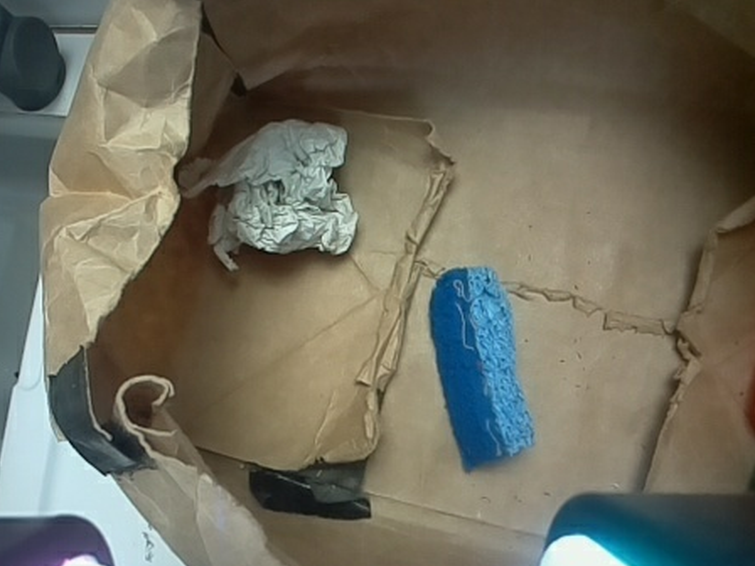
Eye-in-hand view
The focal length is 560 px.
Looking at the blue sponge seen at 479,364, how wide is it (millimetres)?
30 millimetres

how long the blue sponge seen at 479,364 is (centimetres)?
6.8 centimetres

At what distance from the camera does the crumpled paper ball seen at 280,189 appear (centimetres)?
20.8 centimetres

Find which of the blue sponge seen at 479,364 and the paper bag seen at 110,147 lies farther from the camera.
The blue sponge

